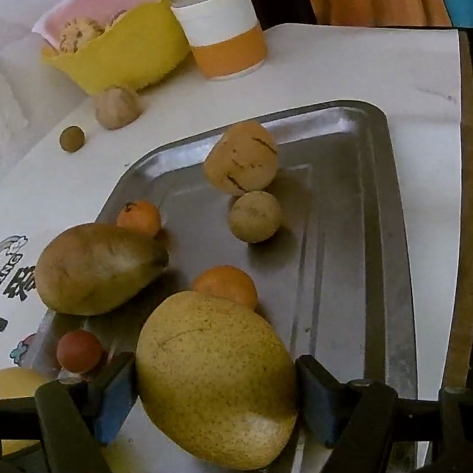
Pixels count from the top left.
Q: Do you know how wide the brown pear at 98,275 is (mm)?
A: Something like 49 mm.
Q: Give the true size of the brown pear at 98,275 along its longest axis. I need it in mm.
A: 77 mm.
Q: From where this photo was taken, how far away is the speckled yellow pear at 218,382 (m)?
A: The camera is 0.113 m from the speckled yellow pear at 218,382.
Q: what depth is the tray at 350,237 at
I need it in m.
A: It's 0.211 m away.
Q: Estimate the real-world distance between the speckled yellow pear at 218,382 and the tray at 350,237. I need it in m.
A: That's roughly 0.127 m.
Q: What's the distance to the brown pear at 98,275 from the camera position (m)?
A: Somewhere near 0.216 m.
